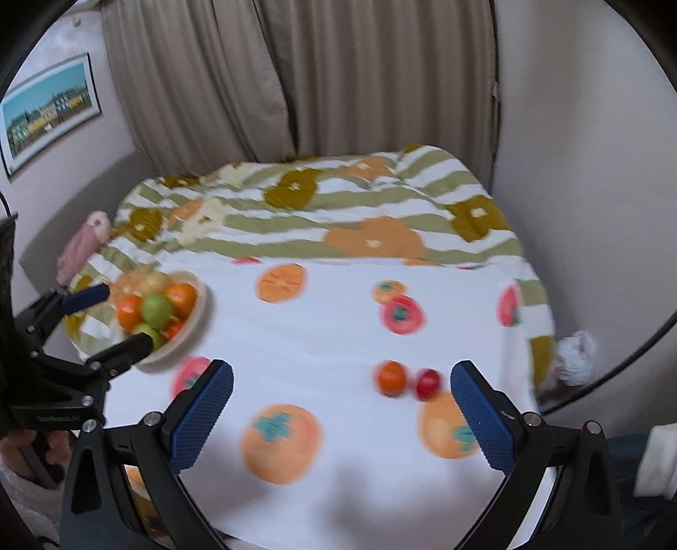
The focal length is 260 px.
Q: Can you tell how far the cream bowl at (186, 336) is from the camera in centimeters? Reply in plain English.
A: Approximately 31.7 centimeters.
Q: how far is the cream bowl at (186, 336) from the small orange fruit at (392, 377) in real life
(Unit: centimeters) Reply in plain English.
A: Straight line: 27.9 centimeters.
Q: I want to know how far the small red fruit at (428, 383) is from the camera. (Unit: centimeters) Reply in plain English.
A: Maybe 25.0 centimeters.
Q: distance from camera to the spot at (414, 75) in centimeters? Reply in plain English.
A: It's about 85.9 centimeters away.
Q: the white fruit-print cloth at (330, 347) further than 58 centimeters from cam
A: Nope.
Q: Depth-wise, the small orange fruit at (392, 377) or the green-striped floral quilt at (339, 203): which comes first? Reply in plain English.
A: Should be the small orange fruit.
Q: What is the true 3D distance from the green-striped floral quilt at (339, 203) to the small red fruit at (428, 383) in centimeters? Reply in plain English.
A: About 70.0 centimeters apart.
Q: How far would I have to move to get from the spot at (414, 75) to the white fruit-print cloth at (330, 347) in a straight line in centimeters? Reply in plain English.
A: I get 124.7 centimeters.
